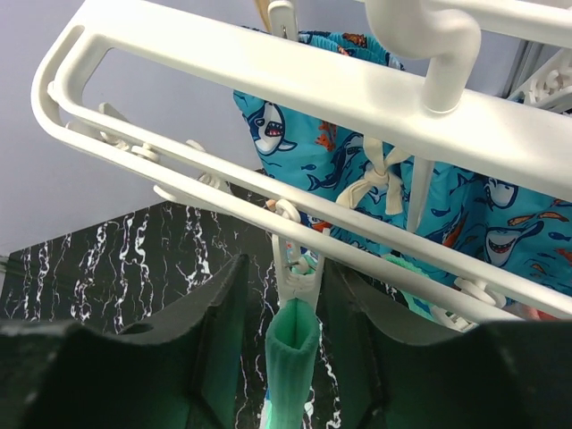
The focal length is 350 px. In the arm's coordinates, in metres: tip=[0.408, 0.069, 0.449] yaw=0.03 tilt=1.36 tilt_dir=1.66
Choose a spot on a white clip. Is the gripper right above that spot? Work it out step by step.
White clip: pixel (295, 285)
Spot straight below the gripper: (285, 263)
Offset right in the image ≈ 0.004 m
Offset up in the image ≈ -0.010 m
Image right, in the arm's axes = (cos(yaw), sin(yaw)) = (cos(0.03), sin(0.03)) = (1.000, 0.030)
Image up, in the arm's axes = (-sin(yaw), cos(yaw)) = (-0.030, 1.000)
Move = offset right · image right + offset up · image up = 0.004 · (1.000, 0.030) + (-0.010) · (-0.030, 1.000) = (0.004, -0.010) m
Goal = tip + move = (0.408, 0.069) + (0.004, -0.010) = (0.412, 0.059) m
Distance to move = √(0.004² + (-0.010)²) = 0.011 m
Lined up (within 0.02 m)? 0.011 < 0.02, so yes
